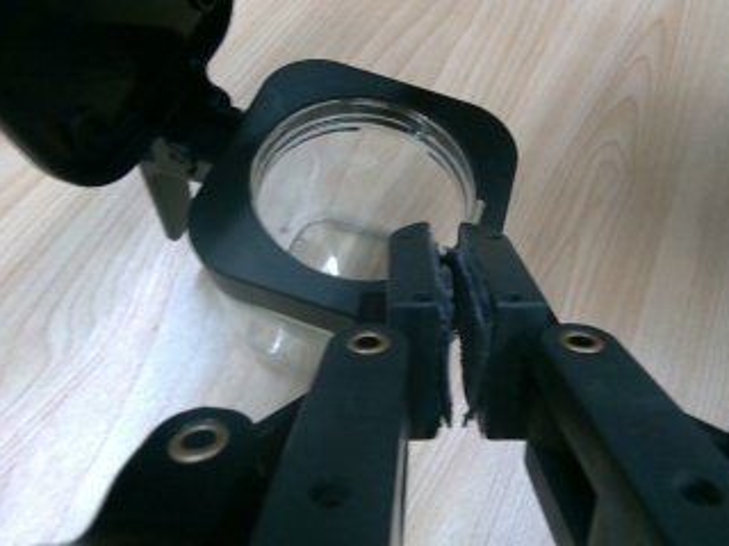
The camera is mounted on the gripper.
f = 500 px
The depth of the point at x=267, y=381 is 19 cm.
The point at x=486, y=335 lies at roughly 8 cm from the camera.
The z-distance from the camera to the point at x=422, y=67 is 26 cm.
From where the picture was taken, the point at x=158, y=123 is about 13 cm away.
The distance from the camera to the point at x=559, y=149 comes out to 24 cm.
The camera depth at the point at x=648, y=21 is 30 cm.
